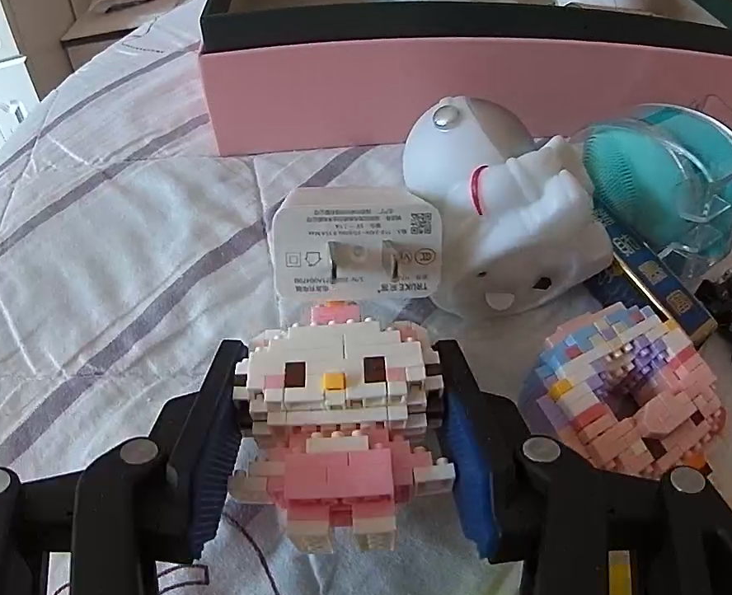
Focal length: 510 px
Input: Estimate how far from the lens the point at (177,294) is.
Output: 14.6cm.
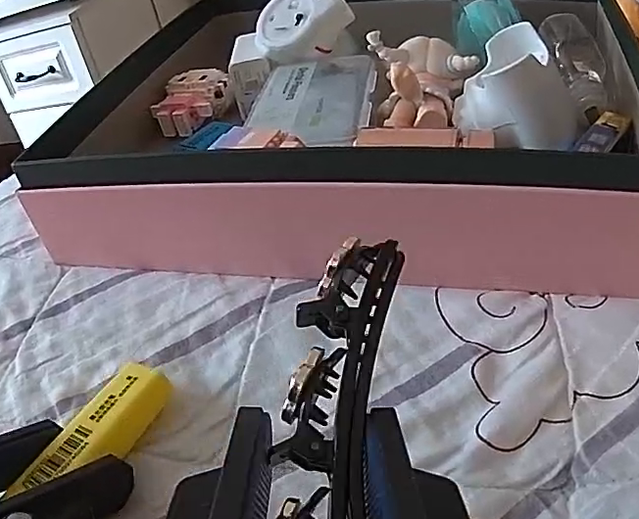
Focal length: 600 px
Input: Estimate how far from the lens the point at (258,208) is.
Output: 22.3cm.
